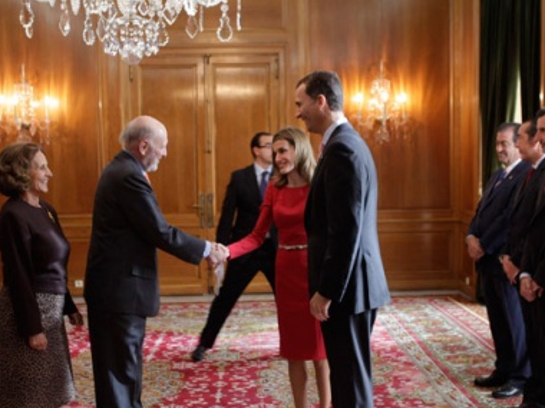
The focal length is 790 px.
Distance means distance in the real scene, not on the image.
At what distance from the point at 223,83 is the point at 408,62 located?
216cm

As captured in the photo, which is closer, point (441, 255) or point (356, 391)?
point (356, 391)

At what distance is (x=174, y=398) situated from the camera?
5.07 m

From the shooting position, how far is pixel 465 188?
29.8ft

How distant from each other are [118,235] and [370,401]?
1.36m

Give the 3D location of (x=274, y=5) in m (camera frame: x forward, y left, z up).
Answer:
(9.20, -0.03, 2.29)

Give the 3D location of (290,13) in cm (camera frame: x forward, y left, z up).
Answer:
(919, -21, 219)

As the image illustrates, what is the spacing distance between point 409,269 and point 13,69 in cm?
514

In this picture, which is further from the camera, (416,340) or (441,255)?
(441,255)

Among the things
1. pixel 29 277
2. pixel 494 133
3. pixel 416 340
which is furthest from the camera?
pixel 494 133

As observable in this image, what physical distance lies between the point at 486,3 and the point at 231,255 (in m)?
5.34

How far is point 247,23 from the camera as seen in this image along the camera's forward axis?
9.20 m

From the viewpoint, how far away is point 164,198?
9248 millimetres

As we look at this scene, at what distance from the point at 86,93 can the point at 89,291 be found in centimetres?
588

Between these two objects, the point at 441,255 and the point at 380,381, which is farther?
the point at 441,255

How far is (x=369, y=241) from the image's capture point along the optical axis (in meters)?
3.37

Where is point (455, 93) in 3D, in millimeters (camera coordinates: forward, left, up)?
(9197, -2125, 1282)

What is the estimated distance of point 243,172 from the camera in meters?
6.06

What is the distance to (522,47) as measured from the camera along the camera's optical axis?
711 cm

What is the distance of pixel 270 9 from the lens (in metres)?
9.19

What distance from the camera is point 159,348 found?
21.3 feet

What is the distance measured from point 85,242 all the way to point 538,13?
5431mm

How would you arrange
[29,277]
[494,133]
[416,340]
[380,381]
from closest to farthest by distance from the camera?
[29,277] < [380,381] < [416,340] < [494,133]
